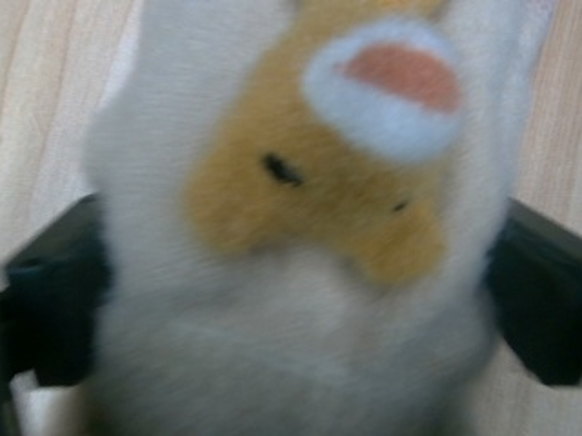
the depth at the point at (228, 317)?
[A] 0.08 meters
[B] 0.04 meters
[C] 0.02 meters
A
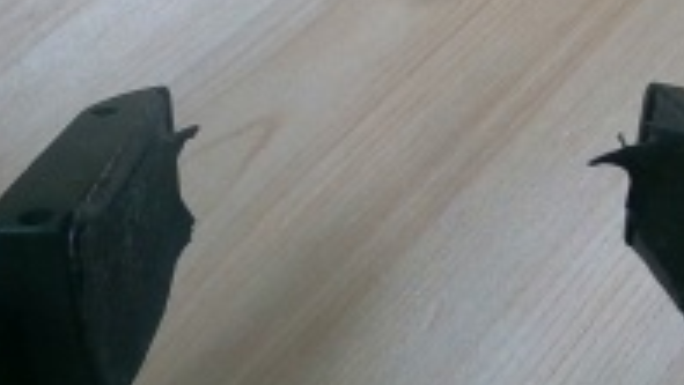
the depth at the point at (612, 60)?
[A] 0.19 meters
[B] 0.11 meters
A
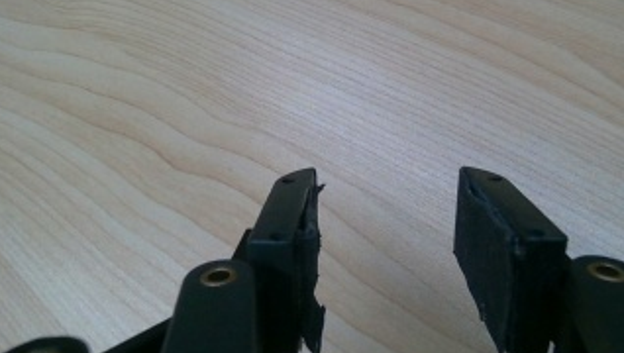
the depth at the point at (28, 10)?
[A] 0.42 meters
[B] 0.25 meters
B
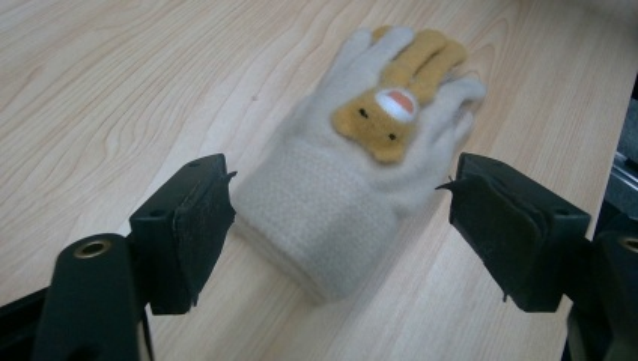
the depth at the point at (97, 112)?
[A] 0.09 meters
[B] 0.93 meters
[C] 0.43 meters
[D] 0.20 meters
D
